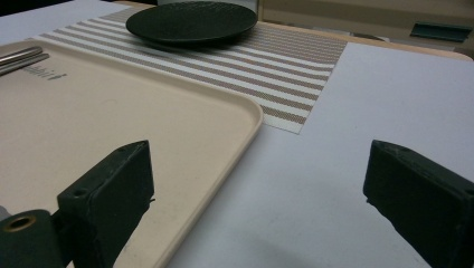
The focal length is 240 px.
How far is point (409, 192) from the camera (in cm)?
7.4
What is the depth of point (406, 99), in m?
0.255
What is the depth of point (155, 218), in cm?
15.0
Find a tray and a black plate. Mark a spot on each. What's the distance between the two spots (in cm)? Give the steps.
Tray: at (87, 103), depth ≈ 24.3 cm
Black plate: at (185, 22), depth ≈ 41.1 cm
Offset across the image ≈ 17.0 cm
Depth offset = 41.1 − 24.3 = 16.8 cm
Straight-line distance = √(offset across the image² + depth offset²) = √(17.0² + 16.8²) = 23.9 cm
